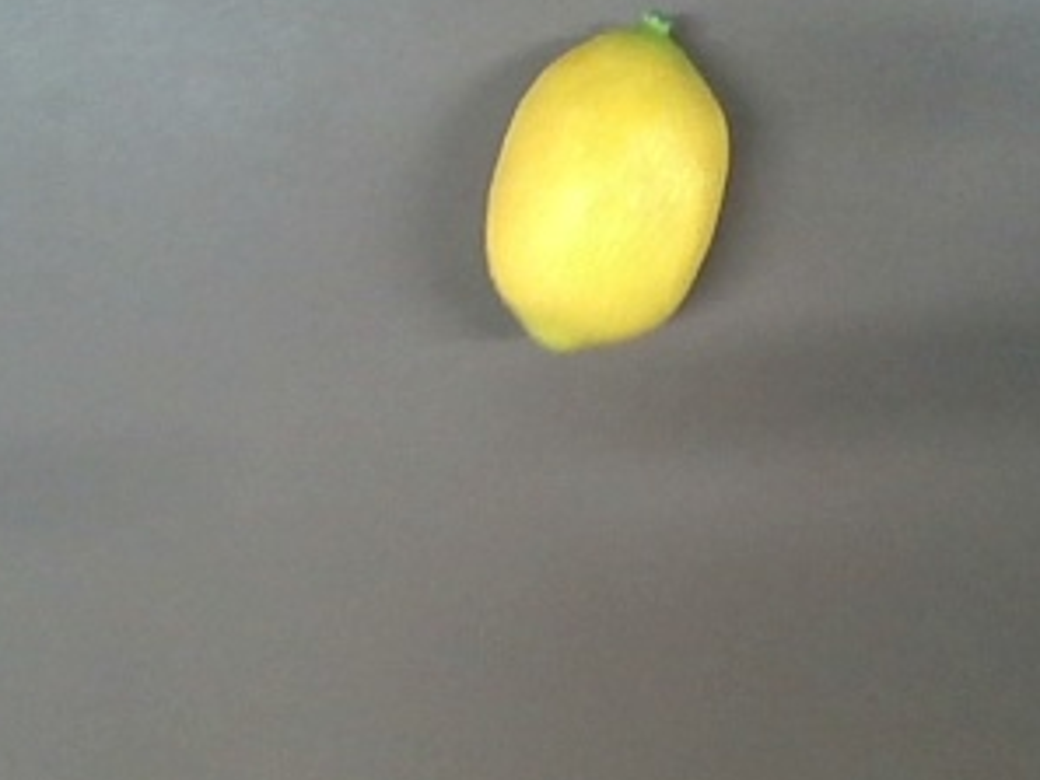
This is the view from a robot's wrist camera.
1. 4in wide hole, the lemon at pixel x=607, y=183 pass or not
yes
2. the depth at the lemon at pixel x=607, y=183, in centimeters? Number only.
35.6
